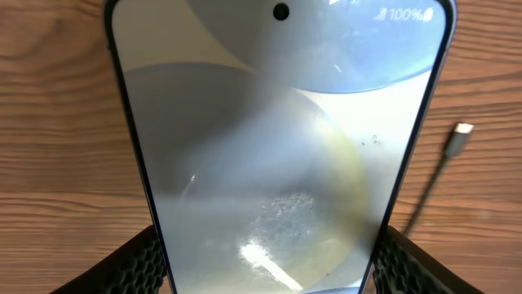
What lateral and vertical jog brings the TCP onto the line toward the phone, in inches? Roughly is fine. Right by 0 inches and up by 2 inches.
